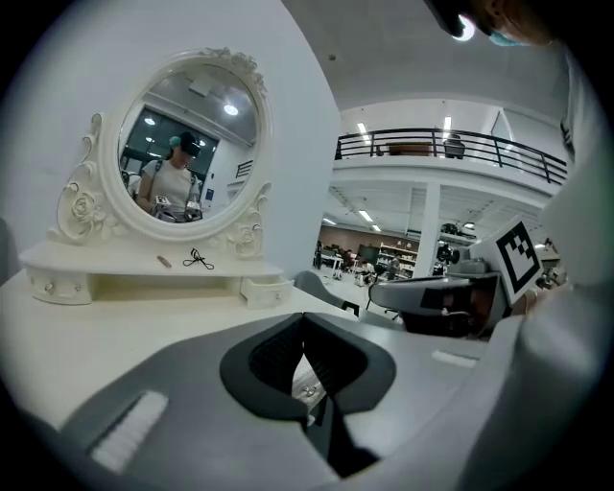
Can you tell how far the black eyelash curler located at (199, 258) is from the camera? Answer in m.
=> Maybe 0.370 metres.
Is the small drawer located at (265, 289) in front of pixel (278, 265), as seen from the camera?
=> Yep.
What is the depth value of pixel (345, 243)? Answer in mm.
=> 5164 millimetres, roughly.
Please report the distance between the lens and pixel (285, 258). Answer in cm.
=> The camera is 77.8 centimetres from pixel (285, 258).
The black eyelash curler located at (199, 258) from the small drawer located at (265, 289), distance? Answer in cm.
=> Estimated: 21.8 centimetres.
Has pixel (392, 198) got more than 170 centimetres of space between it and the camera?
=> Yep.
